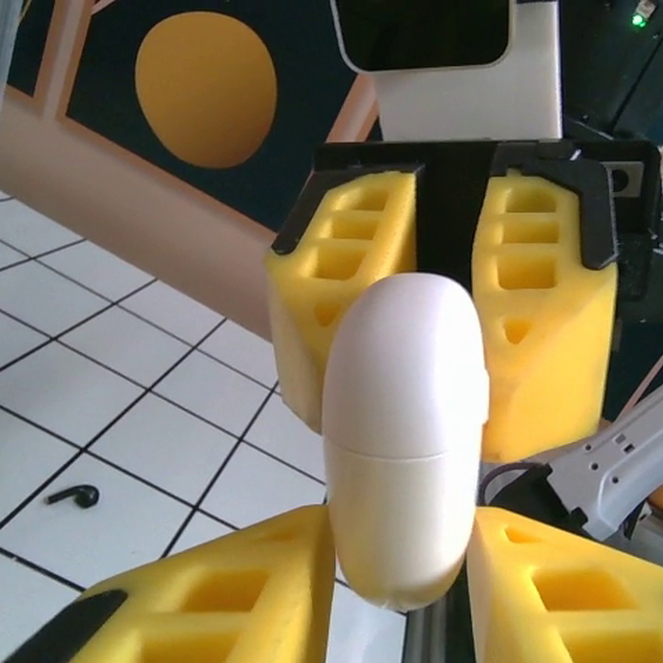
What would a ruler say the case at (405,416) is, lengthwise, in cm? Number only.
5
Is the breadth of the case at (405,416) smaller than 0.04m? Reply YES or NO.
YES.
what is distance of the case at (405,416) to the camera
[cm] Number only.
7
